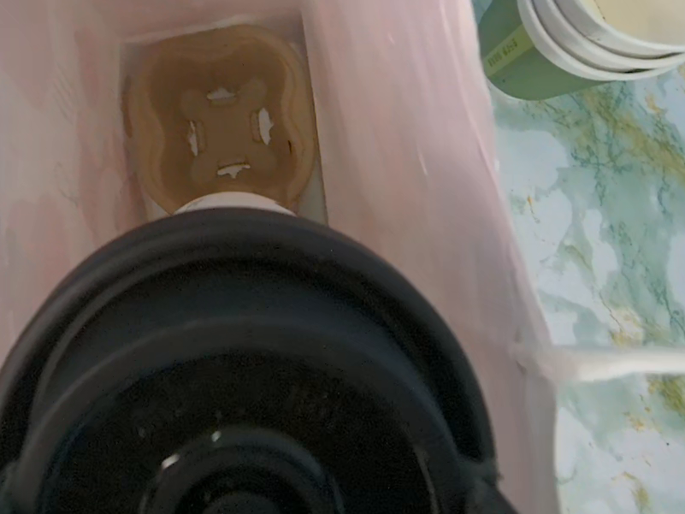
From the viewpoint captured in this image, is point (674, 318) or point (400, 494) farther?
point (674, 318)

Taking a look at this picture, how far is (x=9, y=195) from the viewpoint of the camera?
15.2cm

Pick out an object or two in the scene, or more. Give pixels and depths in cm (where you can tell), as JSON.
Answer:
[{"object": "brown pulp cup holder", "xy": [220, 121]}, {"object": "black round lid", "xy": [237, 343], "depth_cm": 8.0}]

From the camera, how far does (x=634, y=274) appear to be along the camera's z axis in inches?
16.00

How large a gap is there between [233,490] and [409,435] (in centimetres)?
2.5

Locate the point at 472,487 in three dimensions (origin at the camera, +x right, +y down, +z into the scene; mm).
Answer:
(16, 29, 90)

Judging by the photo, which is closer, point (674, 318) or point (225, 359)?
point (225, 359)

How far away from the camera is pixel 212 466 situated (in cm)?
8.1

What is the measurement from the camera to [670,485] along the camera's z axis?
41.2 centimetres

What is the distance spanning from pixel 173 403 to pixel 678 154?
40.8 cm

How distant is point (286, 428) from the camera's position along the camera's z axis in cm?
8.4

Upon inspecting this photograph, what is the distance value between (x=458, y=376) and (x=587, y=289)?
0.329m

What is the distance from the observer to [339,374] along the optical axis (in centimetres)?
8.3

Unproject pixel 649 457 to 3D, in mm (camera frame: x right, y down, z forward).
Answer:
(174, 106, 410)

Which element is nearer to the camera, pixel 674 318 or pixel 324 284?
pixel 324 284

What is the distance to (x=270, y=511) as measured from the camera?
0.084 metres

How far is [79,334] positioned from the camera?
85mm

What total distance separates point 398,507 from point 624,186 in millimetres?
363
